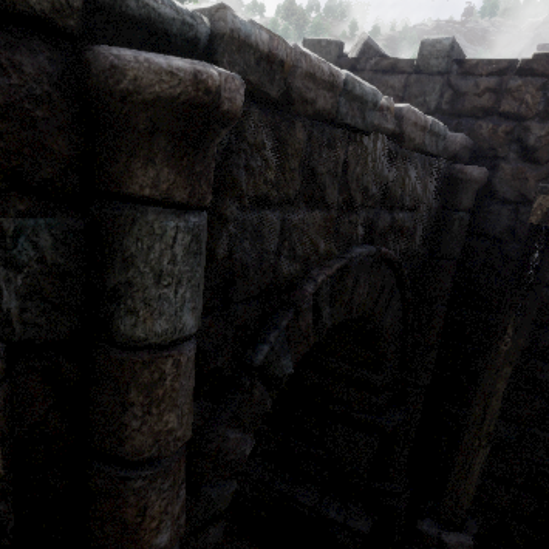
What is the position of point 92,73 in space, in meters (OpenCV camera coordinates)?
(-0.56, -0.60, 1.54)

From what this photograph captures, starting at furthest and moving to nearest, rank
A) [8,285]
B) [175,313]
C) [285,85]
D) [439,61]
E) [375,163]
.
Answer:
[439,61] → [375,163] → [285,85] → [175,313] → [8,285]

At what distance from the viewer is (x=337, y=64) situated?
653 centimetres

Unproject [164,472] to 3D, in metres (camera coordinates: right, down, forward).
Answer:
(-0.46, 0.83, 1.95)

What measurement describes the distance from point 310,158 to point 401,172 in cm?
155

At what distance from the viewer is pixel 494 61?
18.6 ft

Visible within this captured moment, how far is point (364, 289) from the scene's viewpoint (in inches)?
161

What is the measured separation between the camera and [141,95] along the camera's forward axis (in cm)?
154

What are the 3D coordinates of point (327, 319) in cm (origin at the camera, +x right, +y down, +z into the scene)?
(37, 34, 360)

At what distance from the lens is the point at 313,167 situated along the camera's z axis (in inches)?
117

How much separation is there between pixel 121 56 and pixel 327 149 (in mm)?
1686

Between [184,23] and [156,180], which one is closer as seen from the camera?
[156,180]

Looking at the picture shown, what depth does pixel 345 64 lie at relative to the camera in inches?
255

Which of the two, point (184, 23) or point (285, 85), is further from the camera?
point (285, 85)

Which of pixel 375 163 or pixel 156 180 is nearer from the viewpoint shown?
pixel 156 180

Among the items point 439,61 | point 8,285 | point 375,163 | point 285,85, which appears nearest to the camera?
point 8,285

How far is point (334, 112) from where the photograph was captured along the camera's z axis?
2.96m

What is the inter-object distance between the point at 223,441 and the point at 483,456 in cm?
341

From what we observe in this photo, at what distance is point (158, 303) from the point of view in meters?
1.75

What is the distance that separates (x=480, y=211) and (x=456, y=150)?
903mm

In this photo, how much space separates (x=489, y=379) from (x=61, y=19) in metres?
4.72

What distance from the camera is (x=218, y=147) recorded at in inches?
87.1

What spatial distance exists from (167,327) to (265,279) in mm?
1073
